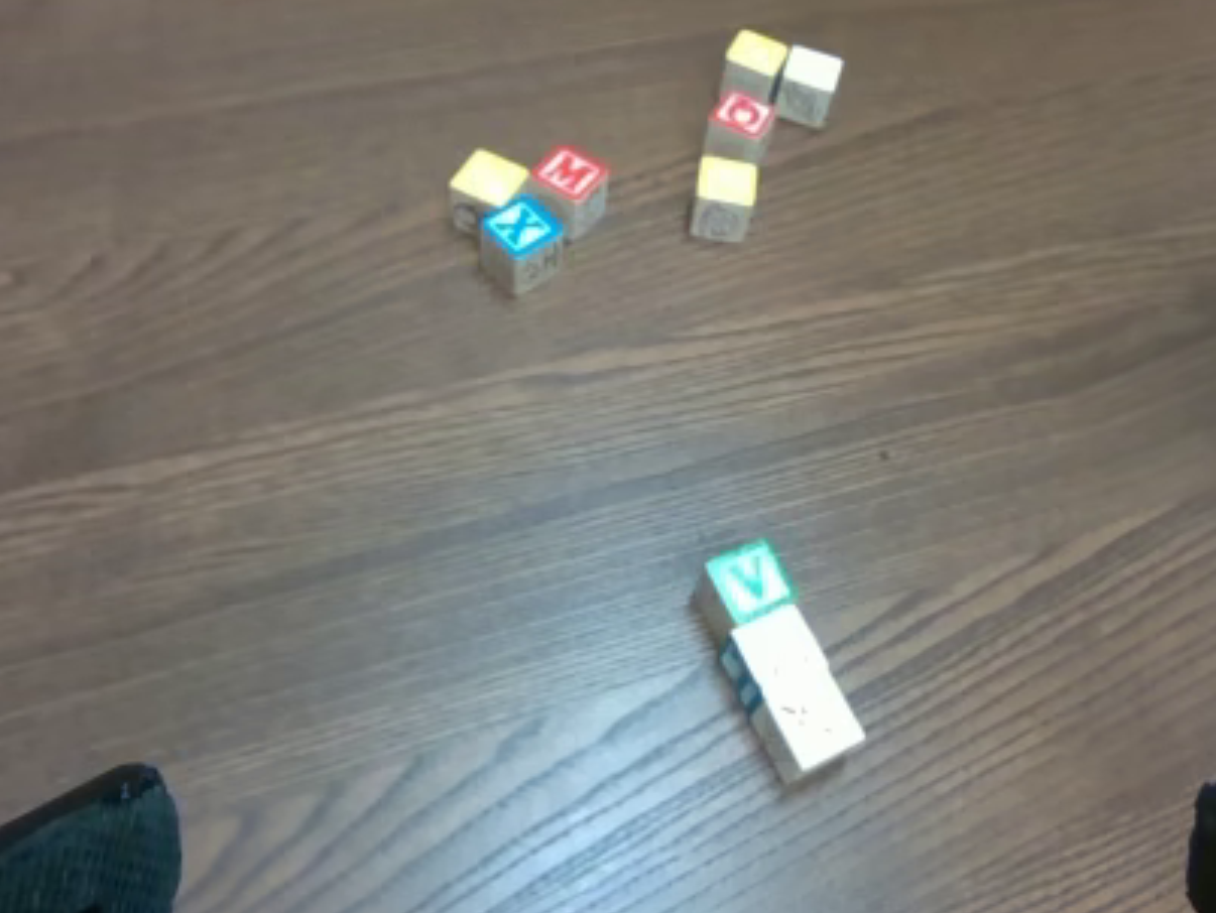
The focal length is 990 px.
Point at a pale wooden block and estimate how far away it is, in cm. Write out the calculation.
Position in the image: (485, 182)
Edge pixels: (451, 217), (506, 161)
Span in pixels = √((506 - 451)² + (217 - 161)²) = 78 px
True span ≈ 3.9 cm
Distance = focal length × true span / span in pixels = 990 × 3.9 / 78 = 49.5 cm
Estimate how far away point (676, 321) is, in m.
0.498
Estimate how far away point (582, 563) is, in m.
0.427
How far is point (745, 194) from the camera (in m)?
0.505
